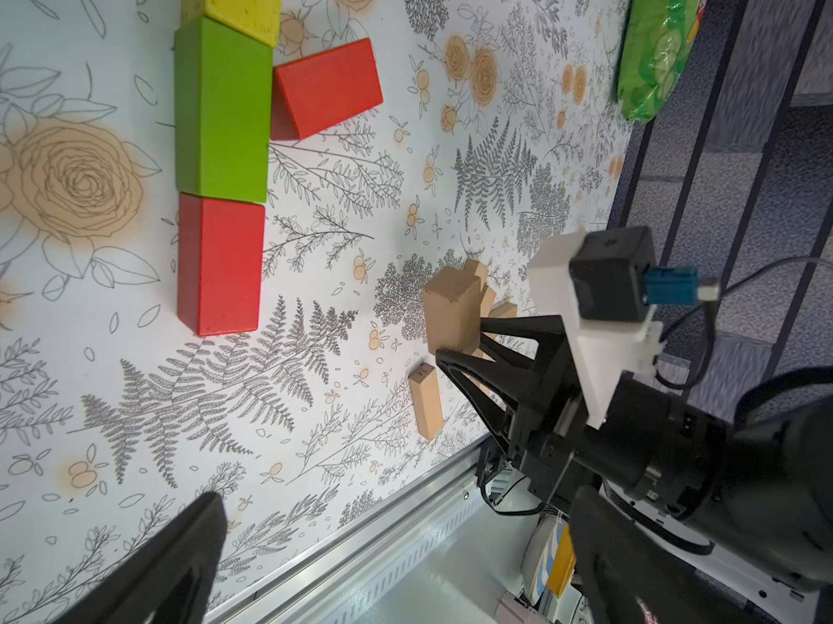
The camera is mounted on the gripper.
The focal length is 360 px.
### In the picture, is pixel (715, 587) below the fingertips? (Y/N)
Y

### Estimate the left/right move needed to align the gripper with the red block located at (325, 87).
1.3 in to the left

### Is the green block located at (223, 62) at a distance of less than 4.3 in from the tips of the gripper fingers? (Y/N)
N

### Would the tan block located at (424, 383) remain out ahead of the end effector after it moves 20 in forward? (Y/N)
N

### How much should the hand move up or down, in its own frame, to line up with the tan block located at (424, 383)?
4.7 in down

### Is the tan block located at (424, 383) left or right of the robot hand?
Right

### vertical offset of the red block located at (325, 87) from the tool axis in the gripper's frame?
3.9 in up

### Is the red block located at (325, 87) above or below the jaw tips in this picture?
Above

